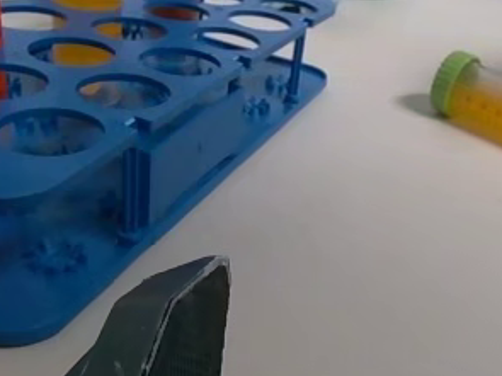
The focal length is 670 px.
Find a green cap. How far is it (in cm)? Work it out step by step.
Pixel: (458, 60)
Endpoints: (434, 104), (466, 54)
Apparent span = sqrt((466 - 434)^2 + (104 - 54)^2) = 59 px
True span: about 3.0 cm
Depth = focal length * true span / apparent span = 670 * 3.0 / 59 = 34.1 cm
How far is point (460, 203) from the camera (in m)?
0.276
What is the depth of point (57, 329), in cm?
17.1
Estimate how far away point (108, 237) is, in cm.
20.8
